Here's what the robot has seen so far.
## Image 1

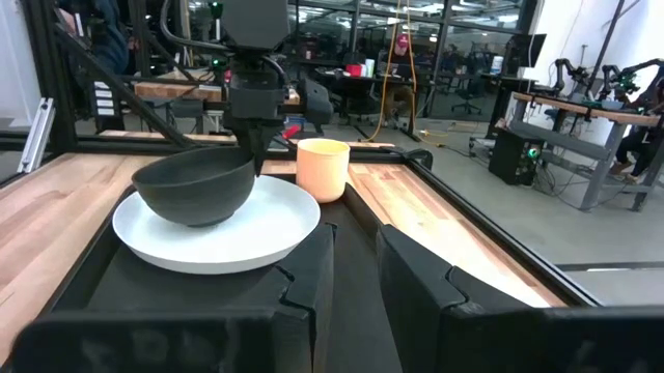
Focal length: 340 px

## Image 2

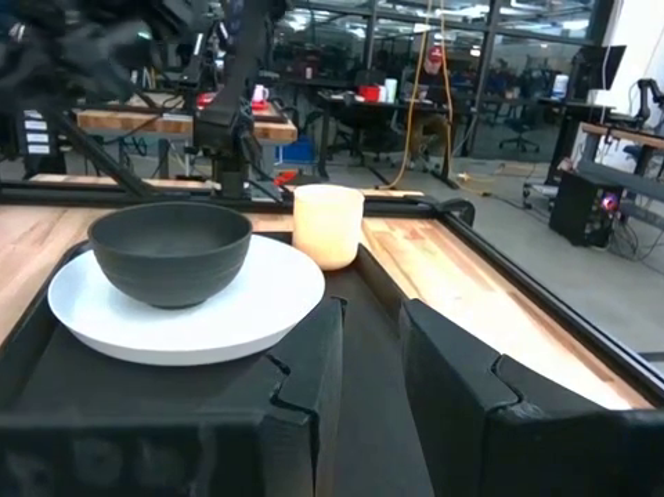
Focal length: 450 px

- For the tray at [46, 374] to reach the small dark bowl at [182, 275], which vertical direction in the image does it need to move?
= up
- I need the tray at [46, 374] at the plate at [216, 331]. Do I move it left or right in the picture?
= right
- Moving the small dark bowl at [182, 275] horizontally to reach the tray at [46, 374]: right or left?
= left
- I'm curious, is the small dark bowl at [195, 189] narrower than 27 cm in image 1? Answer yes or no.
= Yes.
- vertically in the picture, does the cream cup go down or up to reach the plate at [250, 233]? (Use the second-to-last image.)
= down
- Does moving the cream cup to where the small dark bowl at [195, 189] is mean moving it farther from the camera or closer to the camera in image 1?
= closer
